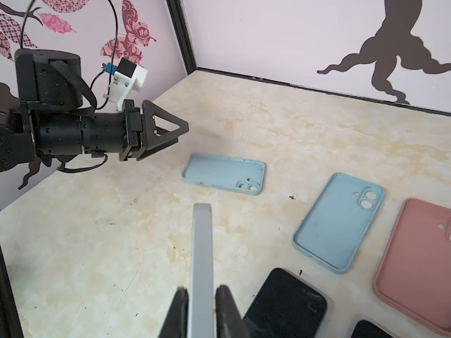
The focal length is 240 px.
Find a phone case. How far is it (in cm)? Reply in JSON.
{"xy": [223, 173], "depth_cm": 47.3}
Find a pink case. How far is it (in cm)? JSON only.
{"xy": [425, 263], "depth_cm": 28.2}
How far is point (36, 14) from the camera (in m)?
0.56
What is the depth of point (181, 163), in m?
0.53
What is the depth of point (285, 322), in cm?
27.5
